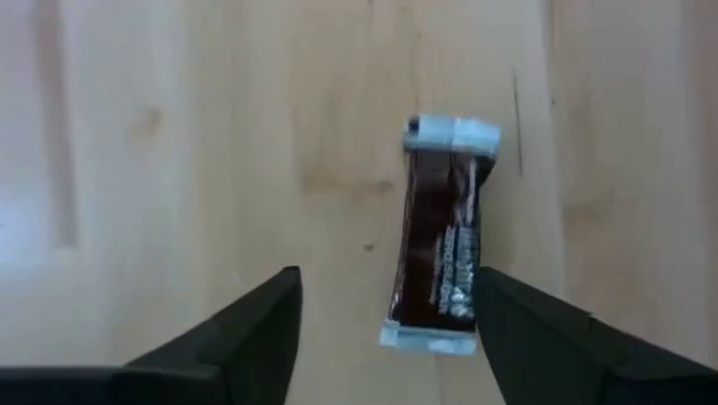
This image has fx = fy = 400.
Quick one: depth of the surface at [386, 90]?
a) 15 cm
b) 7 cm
a)
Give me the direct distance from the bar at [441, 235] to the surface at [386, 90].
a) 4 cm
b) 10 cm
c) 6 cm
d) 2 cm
c)
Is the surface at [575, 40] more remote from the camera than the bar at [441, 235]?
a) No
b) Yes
b)
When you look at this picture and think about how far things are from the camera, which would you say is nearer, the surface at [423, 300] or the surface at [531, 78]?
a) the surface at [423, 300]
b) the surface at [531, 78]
a)
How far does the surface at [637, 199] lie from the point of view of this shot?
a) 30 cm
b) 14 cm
b)
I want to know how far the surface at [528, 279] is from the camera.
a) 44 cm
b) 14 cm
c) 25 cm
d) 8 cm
b)
